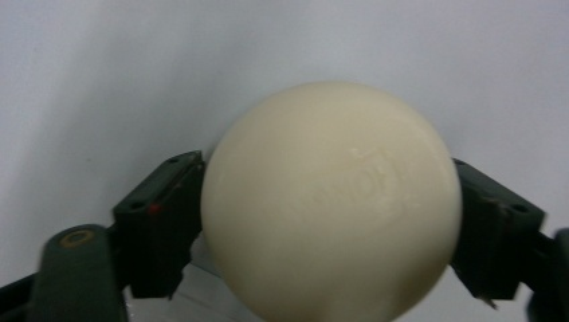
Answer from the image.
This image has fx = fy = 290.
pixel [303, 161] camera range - 0.07 m
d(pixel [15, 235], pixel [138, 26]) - 0.09 m
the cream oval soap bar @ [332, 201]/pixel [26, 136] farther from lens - pixel [26, 136]
